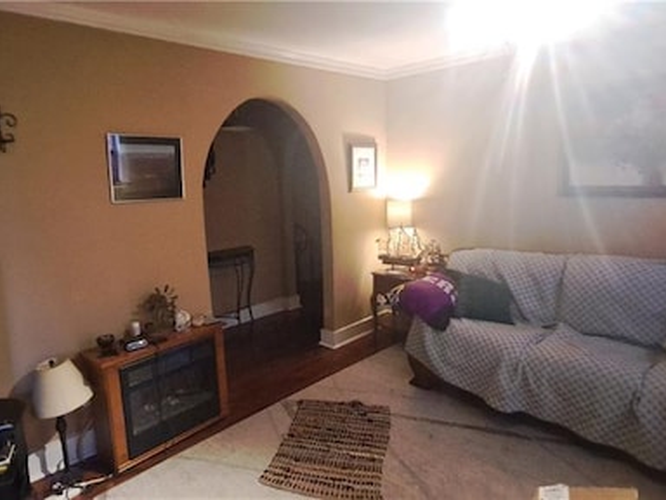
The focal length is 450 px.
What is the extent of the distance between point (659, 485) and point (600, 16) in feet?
8.03

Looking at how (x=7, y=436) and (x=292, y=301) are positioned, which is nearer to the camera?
(x=7, y=436)

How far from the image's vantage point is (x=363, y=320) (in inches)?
161

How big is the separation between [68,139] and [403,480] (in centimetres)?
231

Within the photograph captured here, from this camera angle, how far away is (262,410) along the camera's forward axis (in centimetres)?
277

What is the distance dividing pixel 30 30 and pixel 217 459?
227 cm

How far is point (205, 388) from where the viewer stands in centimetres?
260

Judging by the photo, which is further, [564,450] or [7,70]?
[564,450]

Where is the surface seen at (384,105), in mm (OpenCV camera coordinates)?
(434, -1276, 4056)

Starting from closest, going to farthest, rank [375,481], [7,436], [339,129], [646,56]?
[7,436], [375,481], [646,56], [339,129]

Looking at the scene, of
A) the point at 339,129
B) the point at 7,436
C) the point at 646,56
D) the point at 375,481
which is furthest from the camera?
the point at 339,129

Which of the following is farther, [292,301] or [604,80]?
[292,301]

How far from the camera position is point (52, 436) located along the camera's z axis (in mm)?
2180

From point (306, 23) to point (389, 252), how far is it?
215cm

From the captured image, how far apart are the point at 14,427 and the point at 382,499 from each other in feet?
5.24

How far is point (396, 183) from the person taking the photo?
4110 mm

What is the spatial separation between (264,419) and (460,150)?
8.17 ft

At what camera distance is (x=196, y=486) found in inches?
82.3

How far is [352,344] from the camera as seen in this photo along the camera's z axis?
3.83 metres

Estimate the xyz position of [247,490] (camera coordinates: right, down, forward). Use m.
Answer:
(-0.40, 1.12, 2.07)

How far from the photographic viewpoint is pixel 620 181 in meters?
3.00

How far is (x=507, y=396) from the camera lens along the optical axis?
256cm

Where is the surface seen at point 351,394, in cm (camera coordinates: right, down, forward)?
(11, 94, 296)
